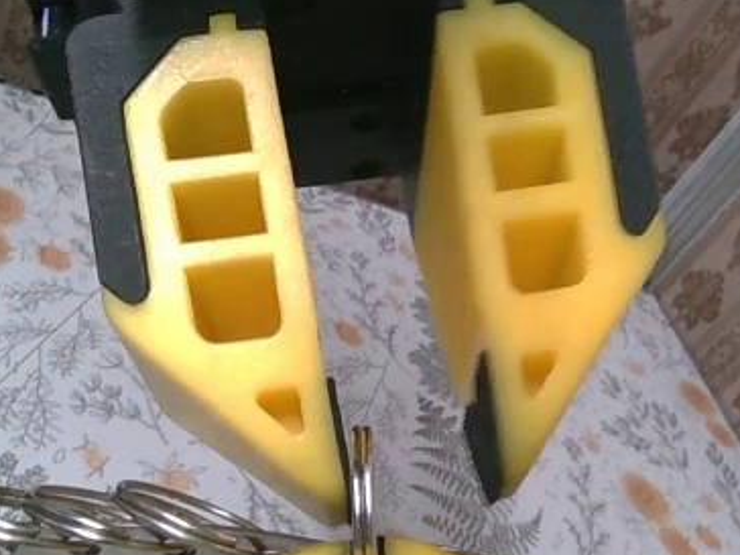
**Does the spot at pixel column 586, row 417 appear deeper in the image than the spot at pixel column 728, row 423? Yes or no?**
No

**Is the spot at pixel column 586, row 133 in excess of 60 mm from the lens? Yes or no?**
Yes

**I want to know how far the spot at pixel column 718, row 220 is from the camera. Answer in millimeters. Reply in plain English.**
The distance between the camera and the spot at pixel column 718, row 220 comes out to 854 mm.

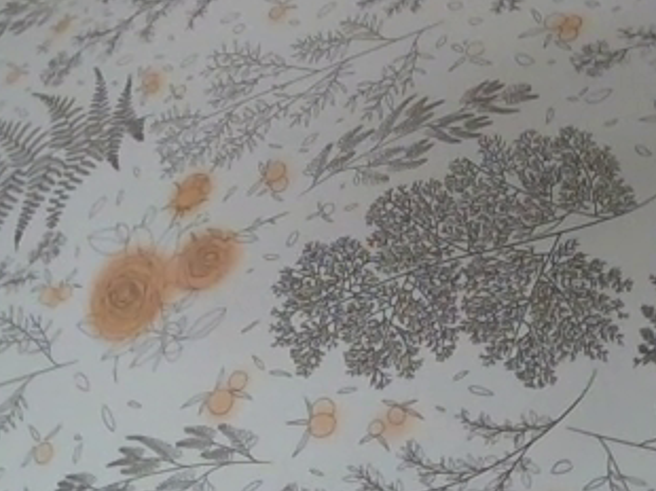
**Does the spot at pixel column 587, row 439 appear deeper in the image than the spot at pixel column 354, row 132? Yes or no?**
No

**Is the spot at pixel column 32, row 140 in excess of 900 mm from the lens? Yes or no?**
No

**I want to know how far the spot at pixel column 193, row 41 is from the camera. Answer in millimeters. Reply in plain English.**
The distance between the camera and the spot at pixel column 193, row 41 comes out to 446 mm.

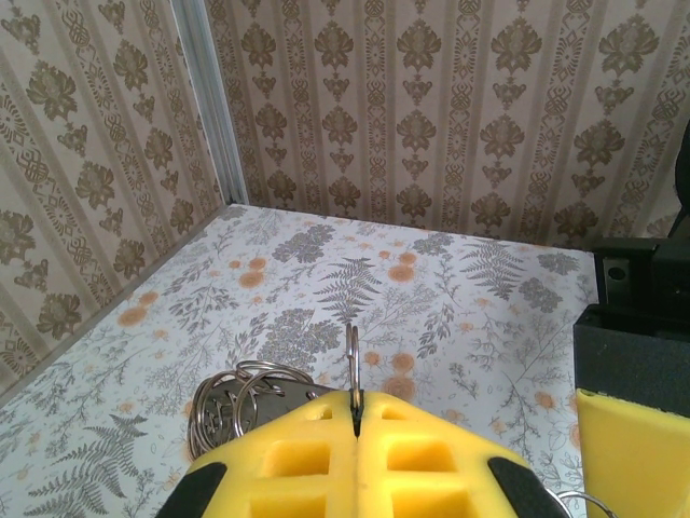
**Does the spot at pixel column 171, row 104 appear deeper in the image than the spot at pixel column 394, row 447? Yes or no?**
Yes

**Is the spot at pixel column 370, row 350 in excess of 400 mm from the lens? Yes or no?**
Yes

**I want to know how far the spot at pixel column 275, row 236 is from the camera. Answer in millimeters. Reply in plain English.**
The distance between the camera and the spot at pixel column 275, row 236 comes out to 772 mm.

